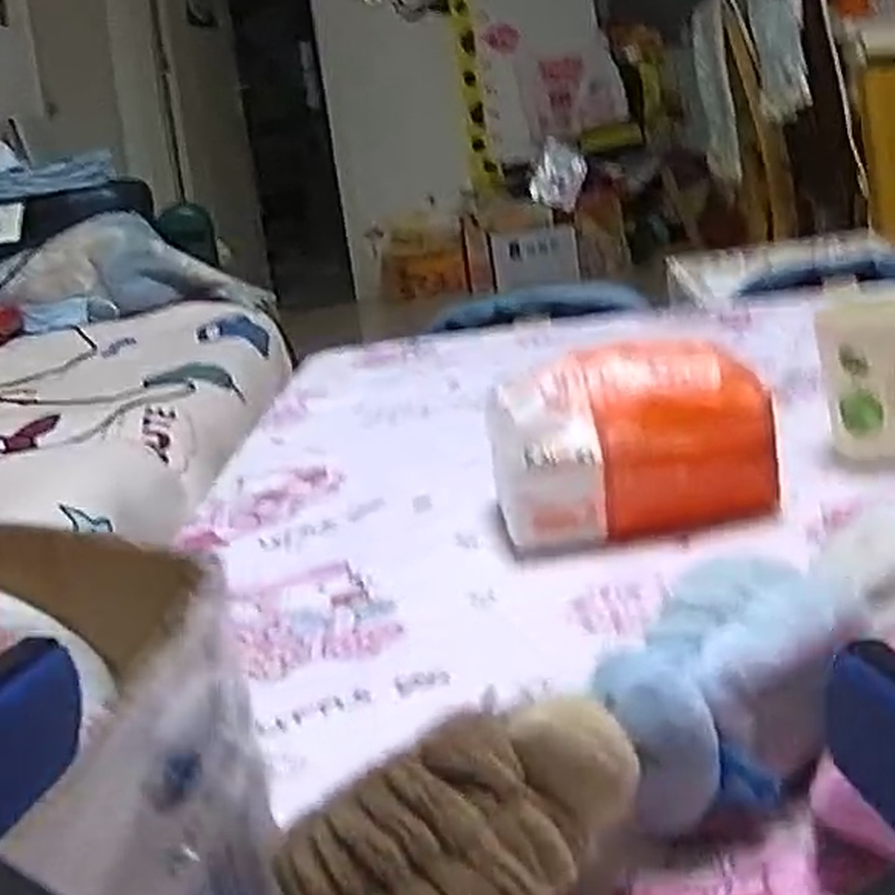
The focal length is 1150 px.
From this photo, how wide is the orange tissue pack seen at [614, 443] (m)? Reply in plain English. Edge to edge, the orange tissue pack seen at [614, 443] spans 0.085 m.
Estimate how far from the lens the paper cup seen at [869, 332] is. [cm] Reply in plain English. The estimated depth of the paper cup seen at [869, 332] from the camera is 50.6 cm.
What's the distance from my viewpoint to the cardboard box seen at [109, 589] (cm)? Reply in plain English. Measured from the camera, the cardboard box seen at [109, 589] is 24.3 cm away.
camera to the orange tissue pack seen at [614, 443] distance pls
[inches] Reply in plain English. The orange tissue pack seen at [614, 443] has a depth from the camera of 18.4 in.
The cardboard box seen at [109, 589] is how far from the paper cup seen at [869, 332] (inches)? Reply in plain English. The segment joining the paper cup seen at [869, 332] and the cardboard box seen at [109, 589] has a length of 14.9 in.
